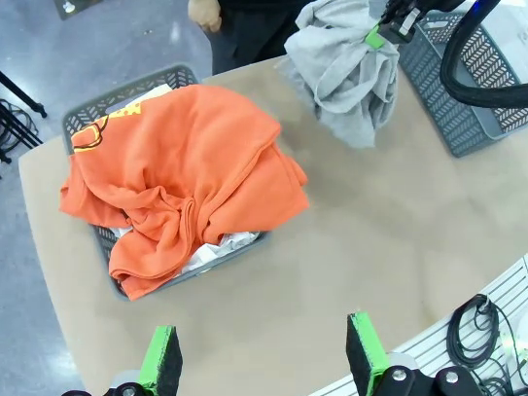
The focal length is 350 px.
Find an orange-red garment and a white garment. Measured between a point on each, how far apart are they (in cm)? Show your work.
Orange-red garment: pixel (181, 171), depth ≈ 44.4 cm
White garment: pixel (223, 251), depth ≈ 44.8 cm
Offset in the image plane ≈ 11.5 cm
Depth offset = 44.8 - 44.4 = 0.4 cm
Distance = √(offset in the image plane² + depth offset²) = √(11.5² + 0.4²) = 11.5 cm
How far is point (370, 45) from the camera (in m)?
0.404
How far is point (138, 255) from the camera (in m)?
0.431
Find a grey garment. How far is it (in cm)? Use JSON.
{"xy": [346, 69], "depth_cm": 41.5}
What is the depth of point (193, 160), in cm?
42.0
